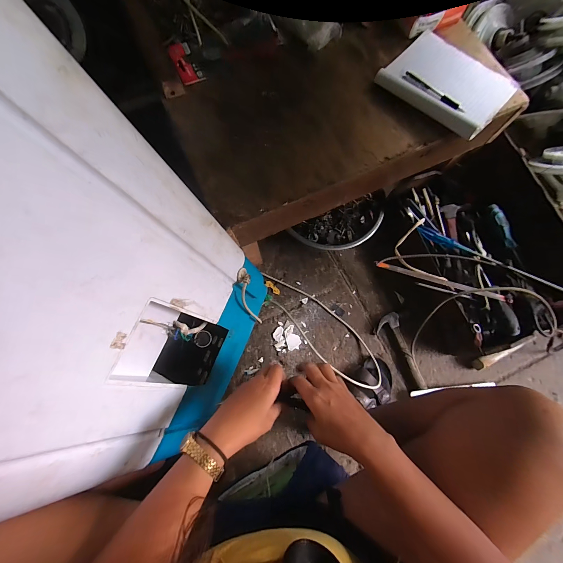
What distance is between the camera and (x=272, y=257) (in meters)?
0.808

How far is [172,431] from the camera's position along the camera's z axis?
1.443 feet

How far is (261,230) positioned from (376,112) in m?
0.322

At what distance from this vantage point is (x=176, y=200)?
1.063ft

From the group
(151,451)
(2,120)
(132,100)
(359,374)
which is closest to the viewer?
(2,120)

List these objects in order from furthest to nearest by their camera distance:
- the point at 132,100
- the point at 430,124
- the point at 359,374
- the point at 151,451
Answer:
the point at 132,100, the point at 359,374, the point at 430,124, the point at 151,451

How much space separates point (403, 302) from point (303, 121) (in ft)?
1.723

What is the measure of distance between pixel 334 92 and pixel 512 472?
0.656 metres

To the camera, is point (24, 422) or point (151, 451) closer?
point (24, 422)

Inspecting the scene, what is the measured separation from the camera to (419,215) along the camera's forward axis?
2.307ft

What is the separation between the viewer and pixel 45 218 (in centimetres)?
21.5

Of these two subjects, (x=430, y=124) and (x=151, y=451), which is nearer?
(x=151, y=451)

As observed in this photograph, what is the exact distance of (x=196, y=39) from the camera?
53.8 centimetres

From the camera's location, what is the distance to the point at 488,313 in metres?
0.648

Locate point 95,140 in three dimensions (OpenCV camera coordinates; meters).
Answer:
(-0.158, -0.120, 0.231)

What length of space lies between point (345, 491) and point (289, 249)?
585 mm

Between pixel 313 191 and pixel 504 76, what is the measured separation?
453 mm

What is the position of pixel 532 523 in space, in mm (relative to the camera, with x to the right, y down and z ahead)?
(266, 256, 288)

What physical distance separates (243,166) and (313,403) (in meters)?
0.416

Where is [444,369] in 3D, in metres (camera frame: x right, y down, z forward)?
(0.434, 0.233, 0.723)

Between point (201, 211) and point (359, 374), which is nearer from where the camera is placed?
point (201, 211)

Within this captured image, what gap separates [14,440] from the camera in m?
0.236

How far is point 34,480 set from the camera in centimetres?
26.2
